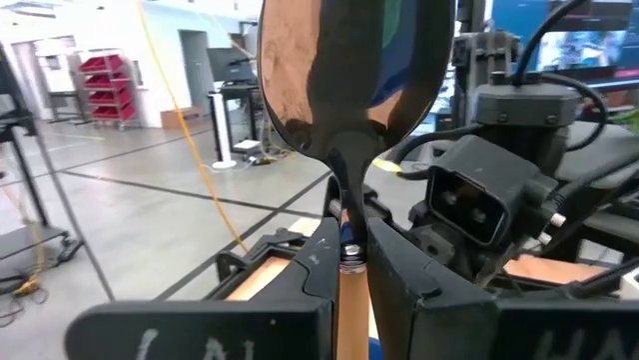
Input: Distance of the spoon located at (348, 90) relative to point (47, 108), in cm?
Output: 703.3 centimetres
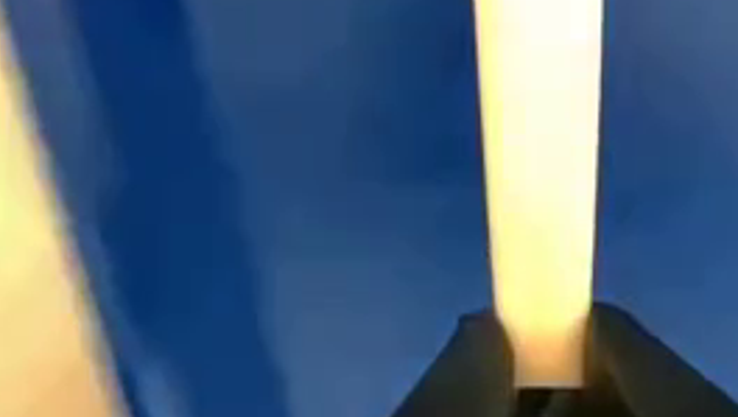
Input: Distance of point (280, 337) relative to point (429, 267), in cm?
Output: 2.8 centimetres
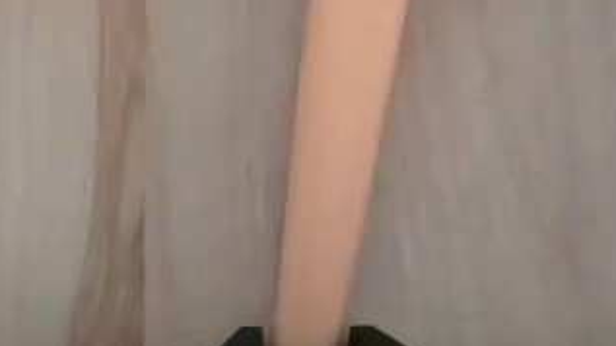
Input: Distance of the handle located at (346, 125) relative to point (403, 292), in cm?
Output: 2.6 centimetres
